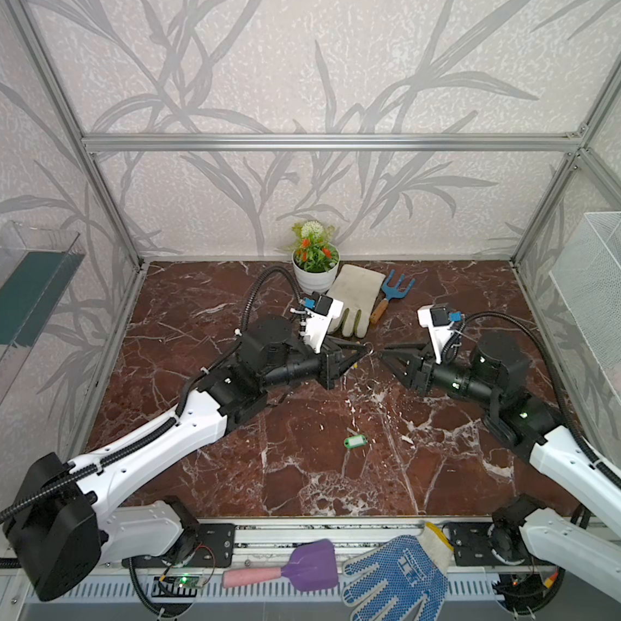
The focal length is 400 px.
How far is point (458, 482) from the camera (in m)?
0.83
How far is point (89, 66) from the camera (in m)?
0.85
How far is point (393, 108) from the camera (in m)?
0.94
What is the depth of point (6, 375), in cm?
61.3
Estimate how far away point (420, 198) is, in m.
1.13
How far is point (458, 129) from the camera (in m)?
0.98
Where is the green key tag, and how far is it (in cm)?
(352, 441), 88.0 cm
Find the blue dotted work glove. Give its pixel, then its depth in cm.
(416, 567), 72.4 cm
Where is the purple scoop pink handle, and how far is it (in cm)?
(313, 565), 72.6 cm
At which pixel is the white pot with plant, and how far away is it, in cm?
(316, 256), 102.8 cm
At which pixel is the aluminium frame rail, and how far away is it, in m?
(91, 140), 0.959 m
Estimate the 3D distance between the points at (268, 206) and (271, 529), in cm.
79.9
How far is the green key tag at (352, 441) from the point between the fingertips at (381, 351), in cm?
27.4
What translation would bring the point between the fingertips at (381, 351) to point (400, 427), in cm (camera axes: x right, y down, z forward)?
7.5, 19.7, 18.4
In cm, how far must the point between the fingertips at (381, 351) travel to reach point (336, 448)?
28.8
